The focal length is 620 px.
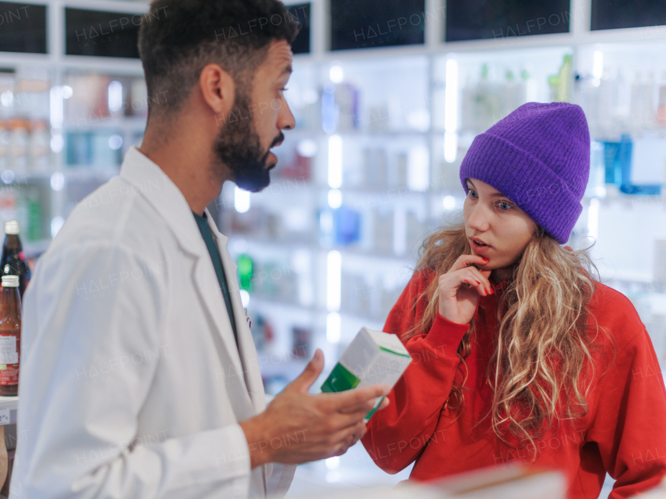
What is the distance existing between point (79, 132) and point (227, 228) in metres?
1.43

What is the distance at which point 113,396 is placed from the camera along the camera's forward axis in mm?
1014

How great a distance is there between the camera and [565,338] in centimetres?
156

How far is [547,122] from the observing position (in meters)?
1.57

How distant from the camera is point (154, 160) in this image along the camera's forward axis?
1269 mm

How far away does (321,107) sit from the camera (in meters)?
4.36

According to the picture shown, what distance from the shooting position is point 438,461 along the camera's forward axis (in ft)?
5.22

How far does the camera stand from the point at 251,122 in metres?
1.27

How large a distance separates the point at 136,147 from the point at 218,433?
0.61m

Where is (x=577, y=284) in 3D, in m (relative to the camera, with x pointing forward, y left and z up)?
(1.63, -0.65, -0.09)

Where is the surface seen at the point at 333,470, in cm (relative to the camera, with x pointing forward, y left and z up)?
(418, -1, -149)

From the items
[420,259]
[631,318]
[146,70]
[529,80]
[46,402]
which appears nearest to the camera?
[46,402]

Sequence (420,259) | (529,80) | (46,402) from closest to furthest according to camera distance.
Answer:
(46,402) → (420,259) → (529,80)

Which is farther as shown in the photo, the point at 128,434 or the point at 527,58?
the point at 527,58

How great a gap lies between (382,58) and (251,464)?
328cm

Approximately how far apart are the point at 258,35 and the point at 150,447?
0.82m

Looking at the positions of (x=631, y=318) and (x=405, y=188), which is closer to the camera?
(x=631, y=318)

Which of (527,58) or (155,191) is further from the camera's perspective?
(527,58)

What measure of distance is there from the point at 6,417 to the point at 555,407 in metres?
1.73

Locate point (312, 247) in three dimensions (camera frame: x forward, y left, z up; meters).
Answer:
(4.45, 0.15, 0.01)

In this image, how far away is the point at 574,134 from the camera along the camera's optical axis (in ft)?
5.21

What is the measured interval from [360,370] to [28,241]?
14.7 feet

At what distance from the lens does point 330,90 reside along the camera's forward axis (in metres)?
4.34
